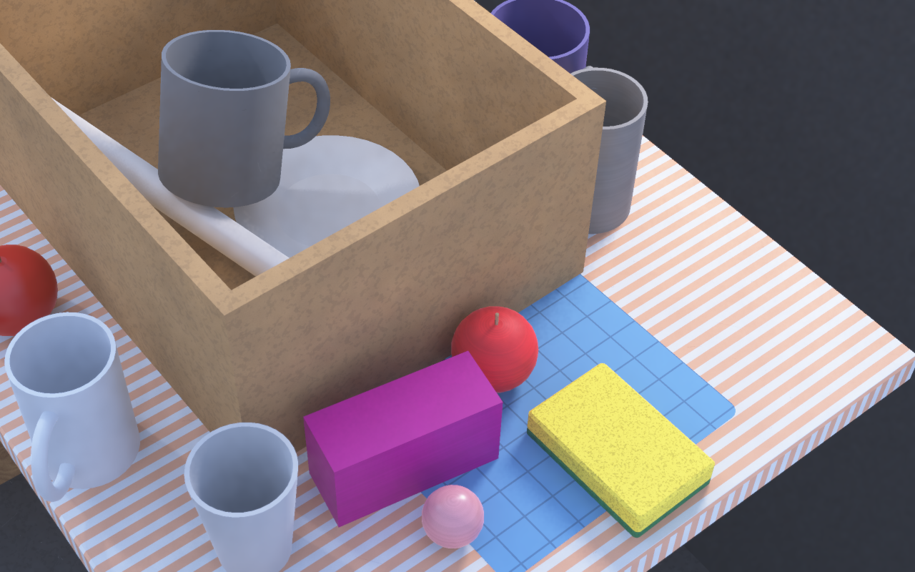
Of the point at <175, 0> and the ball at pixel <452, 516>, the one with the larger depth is the point at <175, 0>.
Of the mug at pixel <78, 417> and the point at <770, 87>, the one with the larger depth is the point at <770, 87>.
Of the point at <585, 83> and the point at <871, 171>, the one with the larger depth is the point at <871, 171>.
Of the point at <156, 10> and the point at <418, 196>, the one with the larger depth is the point at <156, 10>.
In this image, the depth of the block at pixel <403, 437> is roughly 864 millimetres.
